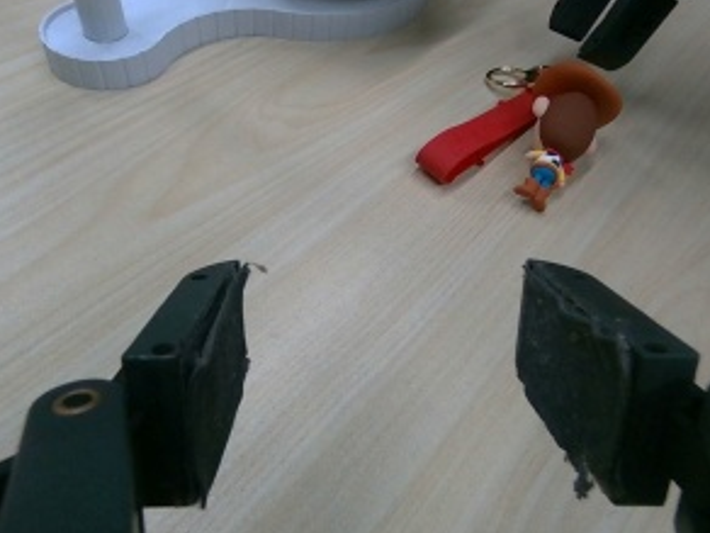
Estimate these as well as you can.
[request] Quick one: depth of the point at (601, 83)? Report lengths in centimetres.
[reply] 23 centimetres
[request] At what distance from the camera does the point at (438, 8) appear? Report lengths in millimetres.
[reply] 327 millimetres
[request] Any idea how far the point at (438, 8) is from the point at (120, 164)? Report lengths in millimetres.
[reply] 221 millimetres
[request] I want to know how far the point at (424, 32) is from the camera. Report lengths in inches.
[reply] 12 inches
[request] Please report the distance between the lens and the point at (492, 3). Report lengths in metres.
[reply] 0.34 metres
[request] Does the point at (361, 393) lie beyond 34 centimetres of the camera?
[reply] No
